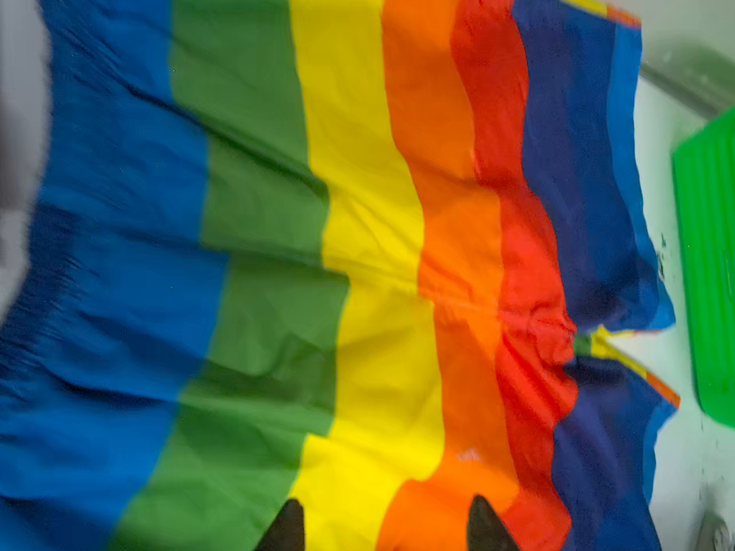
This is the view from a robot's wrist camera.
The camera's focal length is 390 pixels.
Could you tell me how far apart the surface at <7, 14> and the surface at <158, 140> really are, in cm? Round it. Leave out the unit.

10

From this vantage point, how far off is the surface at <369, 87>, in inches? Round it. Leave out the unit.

11

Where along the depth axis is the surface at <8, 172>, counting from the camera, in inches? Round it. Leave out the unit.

8

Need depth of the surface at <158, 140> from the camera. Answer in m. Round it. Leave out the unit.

0.20

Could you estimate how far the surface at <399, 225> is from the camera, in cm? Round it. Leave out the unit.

24

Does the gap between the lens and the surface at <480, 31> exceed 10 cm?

yes

